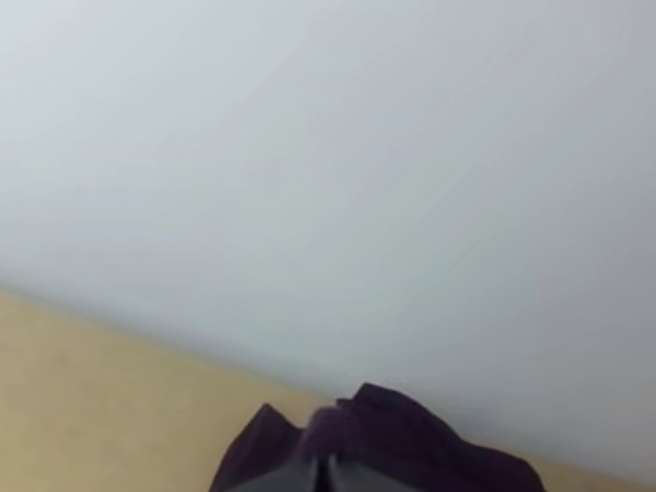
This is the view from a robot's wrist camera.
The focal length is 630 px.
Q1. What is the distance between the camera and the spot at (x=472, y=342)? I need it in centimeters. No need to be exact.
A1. about 73 centimeters

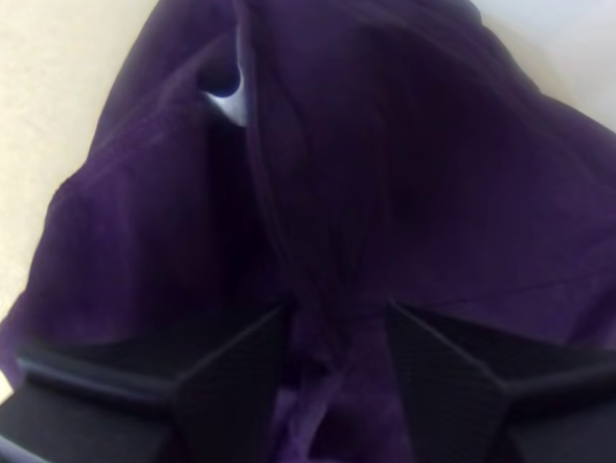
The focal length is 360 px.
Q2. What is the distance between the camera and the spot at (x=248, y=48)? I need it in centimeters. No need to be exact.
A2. about 17 centimeters

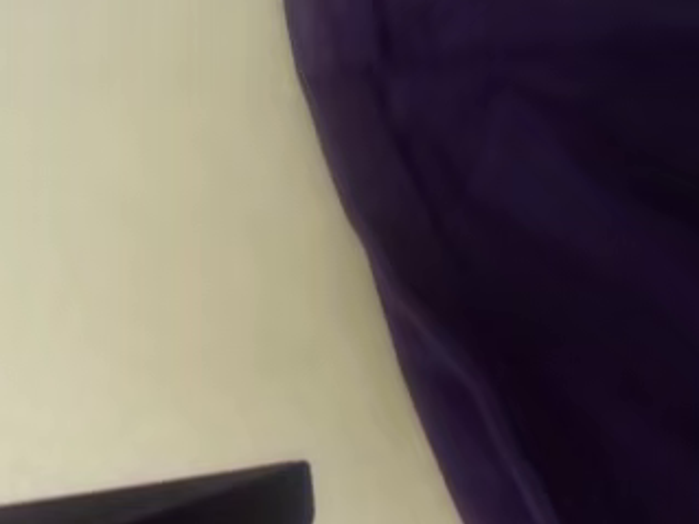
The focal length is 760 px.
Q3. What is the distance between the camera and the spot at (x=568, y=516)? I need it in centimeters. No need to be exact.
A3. about 16 centimeters

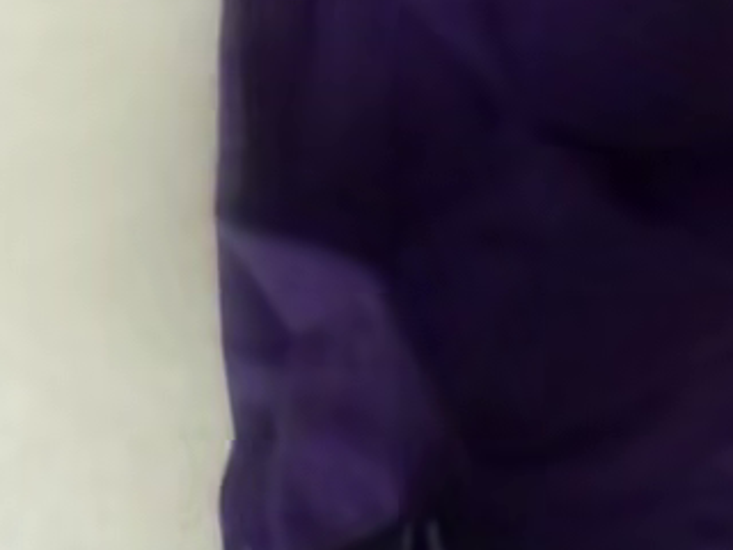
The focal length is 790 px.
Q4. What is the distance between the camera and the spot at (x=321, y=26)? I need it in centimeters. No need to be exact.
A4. about 17 centimeters

